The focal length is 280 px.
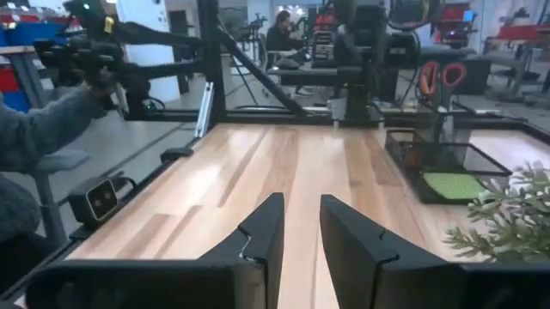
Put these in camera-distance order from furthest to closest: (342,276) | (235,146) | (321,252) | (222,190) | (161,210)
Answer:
1. (235,146)
2. (222,190)
3. (161,210)
4. (321,252)
5. (342,276)

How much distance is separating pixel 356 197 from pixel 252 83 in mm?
494

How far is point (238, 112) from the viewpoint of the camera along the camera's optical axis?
0.771 meters

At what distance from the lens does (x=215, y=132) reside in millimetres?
677

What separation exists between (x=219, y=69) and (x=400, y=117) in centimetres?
46.6

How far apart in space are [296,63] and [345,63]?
688mm

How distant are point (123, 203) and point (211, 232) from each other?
154mm

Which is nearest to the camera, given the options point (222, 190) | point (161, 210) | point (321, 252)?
point (321, 252)

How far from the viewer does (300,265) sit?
0.289 meters

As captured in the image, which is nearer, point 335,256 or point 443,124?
point 335,256

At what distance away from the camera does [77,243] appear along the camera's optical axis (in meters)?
0.329

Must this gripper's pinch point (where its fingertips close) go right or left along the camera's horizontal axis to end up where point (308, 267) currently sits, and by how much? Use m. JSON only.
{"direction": "right", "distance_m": 0.023}

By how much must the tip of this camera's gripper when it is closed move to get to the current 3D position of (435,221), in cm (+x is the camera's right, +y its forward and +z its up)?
(19.0, 23.9, -6.3)

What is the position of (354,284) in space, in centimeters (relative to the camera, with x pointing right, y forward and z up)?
(2.0, 7.2, -3.3)

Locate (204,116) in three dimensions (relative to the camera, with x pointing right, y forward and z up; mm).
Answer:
(-171, 671, 96)

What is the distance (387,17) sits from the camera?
517 mm

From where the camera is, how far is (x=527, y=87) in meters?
3.523

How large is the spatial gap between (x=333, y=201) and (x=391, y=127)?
25.21 inches

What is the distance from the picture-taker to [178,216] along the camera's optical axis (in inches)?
14.60

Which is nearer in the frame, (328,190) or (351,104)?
(328,190)

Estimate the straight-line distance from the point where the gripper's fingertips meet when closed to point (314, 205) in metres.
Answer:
0.286

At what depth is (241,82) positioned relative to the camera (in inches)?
30.40

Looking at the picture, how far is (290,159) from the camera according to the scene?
0.525m

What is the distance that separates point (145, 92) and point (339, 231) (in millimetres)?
824

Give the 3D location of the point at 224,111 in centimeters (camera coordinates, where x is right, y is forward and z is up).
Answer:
(-13.6, 74.1, 11.9)

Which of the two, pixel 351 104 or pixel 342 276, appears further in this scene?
pixel 351 104

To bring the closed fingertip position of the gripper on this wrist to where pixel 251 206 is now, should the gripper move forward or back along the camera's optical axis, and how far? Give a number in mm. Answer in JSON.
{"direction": "forward", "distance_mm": 280}
